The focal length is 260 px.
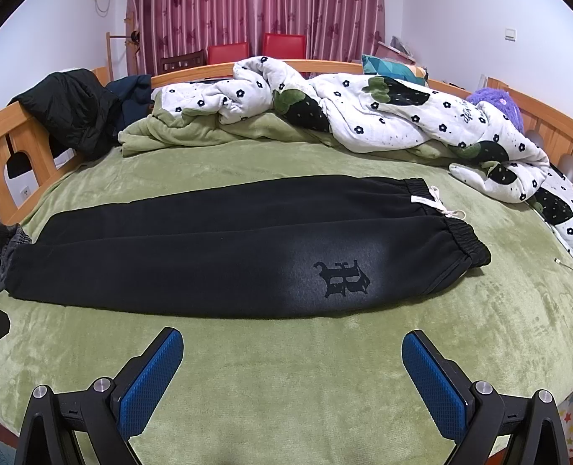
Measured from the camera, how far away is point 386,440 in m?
0.180

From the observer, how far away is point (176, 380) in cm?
23.1

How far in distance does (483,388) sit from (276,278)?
28.2 cm

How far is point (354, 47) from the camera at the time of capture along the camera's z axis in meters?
1.933

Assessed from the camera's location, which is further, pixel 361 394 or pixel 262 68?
pixel 262 68

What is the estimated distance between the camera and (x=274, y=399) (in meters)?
0.222

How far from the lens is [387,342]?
271 mm

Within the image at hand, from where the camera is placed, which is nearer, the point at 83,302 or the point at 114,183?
the point at 83,302

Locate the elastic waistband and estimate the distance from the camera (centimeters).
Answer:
(460, 240), 35.9 centimeters

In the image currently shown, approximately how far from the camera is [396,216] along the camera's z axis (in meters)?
0.447

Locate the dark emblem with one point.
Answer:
[342,284]

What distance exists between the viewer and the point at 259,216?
0.461 m

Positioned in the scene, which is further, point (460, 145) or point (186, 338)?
point (460, 145)

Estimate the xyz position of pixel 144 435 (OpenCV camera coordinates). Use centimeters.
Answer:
(-15.1, 20.5, 17.4)

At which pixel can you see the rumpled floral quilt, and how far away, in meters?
(372, 106), 0.690 meters

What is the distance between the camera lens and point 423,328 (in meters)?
0.281

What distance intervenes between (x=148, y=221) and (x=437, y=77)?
6.927 feet

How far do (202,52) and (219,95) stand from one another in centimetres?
167.9

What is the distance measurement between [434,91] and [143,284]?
96.7cm

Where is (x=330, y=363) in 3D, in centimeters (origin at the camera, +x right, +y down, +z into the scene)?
(4.8, 14.3, 25.5)
